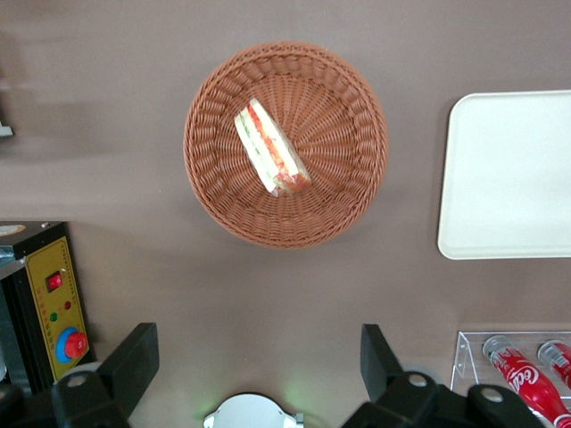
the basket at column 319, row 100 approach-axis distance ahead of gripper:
15.3 inches.
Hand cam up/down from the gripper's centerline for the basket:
Up.
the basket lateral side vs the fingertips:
Right.
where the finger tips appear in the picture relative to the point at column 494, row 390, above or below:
Above.
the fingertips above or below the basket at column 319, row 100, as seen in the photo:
Below.
